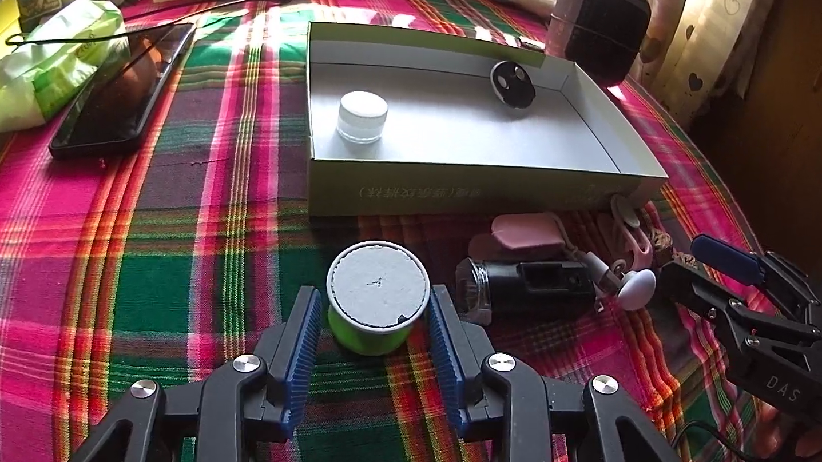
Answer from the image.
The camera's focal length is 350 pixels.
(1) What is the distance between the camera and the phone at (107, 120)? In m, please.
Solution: 0.173 m or so.
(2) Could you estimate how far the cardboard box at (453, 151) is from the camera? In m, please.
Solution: 0.206 m, roughly.
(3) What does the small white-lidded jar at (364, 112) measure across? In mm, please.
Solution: Around 25 mm across.
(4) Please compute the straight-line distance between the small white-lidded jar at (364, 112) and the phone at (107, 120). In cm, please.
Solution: Best guess: 16.5 cm.
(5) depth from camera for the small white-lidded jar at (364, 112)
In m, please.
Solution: Its depth is about 0.184 m.
